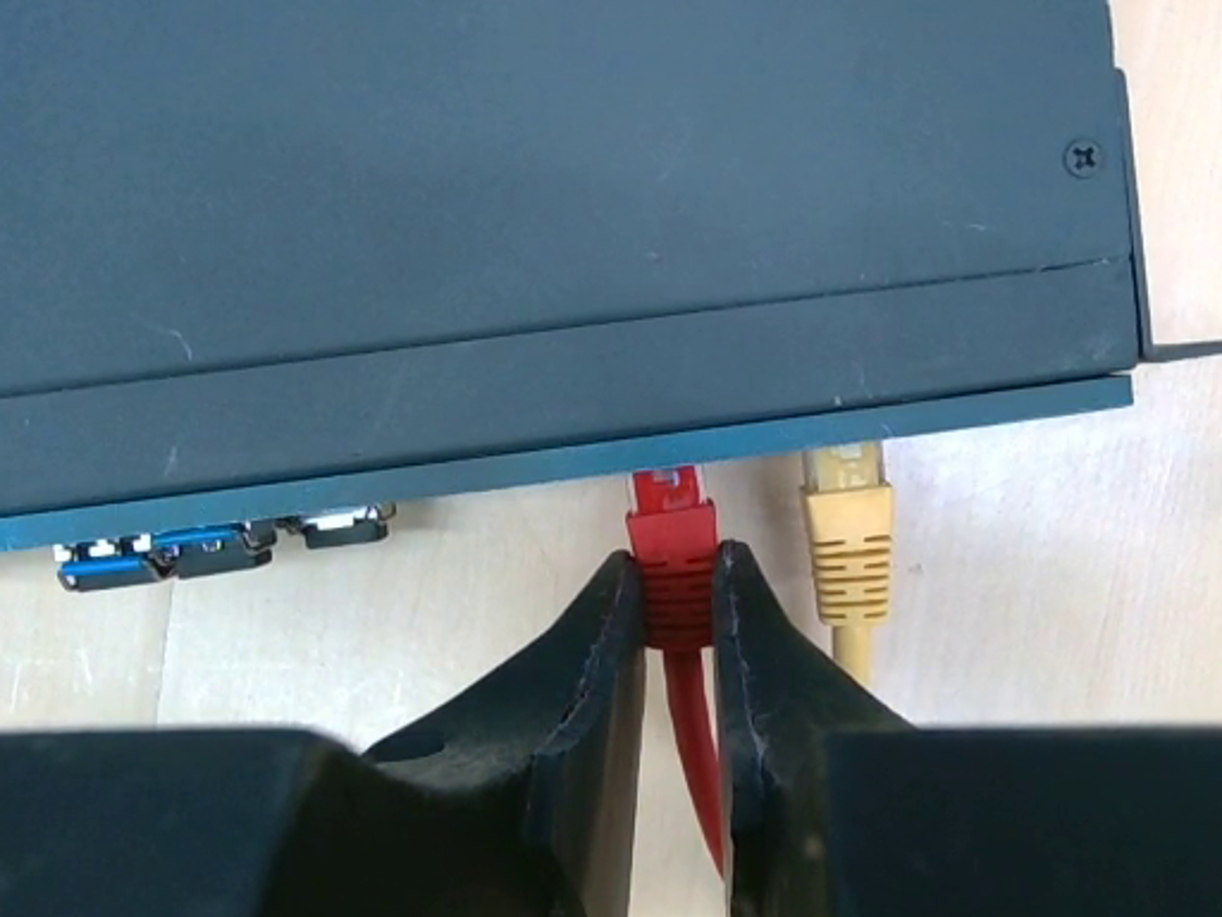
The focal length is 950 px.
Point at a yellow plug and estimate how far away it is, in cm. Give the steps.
Position in the image: (846, 497)
Opposite edges: (815, 570), (890, 560)
Size in the image = √((890 - 815)² + (570 - 560)²) = 76 px
Real size ≈ 1.2 cm
Distance = focal length × real size / size in the image = 950 × 1.2 / 76 = 15.0 cm
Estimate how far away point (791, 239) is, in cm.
12.9
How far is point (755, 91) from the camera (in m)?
0.13
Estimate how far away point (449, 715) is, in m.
0.08
